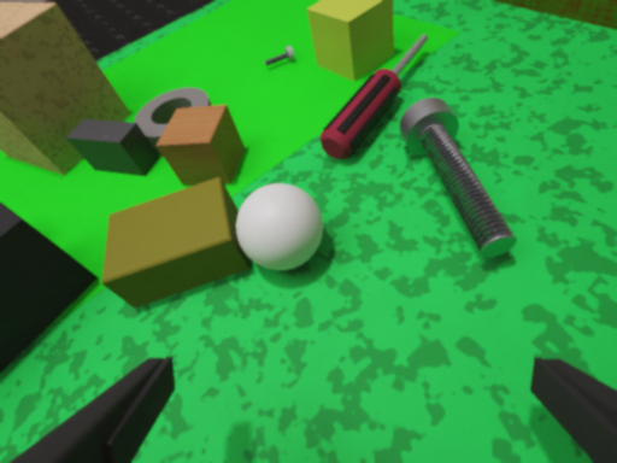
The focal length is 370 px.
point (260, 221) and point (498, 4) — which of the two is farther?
point (498, 4)

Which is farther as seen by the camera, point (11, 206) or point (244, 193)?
point (11, 206)

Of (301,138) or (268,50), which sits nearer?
(301,138)

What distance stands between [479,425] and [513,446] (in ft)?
0.040

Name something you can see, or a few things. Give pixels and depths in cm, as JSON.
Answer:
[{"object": "cube", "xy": [201, 145], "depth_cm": 21.5}, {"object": "screwdriver", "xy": [365, 107], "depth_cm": 22.7}, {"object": "bolt", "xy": [456, 173], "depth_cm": 18.3}, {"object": "ball", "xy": [280, 227], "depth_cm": 16.2}, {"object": "block", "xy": [172, 244], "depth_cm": 17.9}]

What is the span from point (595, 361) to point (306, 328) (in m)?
0.116

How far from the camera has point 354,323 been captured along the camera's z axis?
169mm

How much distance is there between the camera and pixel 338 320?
171mm

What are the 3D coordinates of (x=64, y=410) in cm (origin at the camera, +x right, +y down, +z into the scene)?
(-11.4, 8.3, 17.1)

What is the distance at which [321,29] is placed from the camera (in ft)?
0.901

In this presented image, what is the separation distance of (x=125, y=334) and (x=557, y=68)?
31.3 cm

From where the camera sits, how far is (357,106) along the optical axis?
0.740 ft

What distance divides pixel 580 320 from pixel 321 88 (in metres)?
0.225

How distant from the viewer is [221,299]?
19.0 cm

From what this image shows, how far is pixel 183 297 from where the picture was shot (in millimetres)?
196

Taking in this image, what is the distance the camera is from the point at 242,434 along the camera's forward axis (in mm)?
150

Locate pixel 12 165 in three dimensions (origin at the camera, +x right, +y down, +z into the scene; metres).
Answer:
(-0.248, -0.055, 0.307)

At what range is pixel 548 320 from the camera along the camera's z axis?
6.03 inches
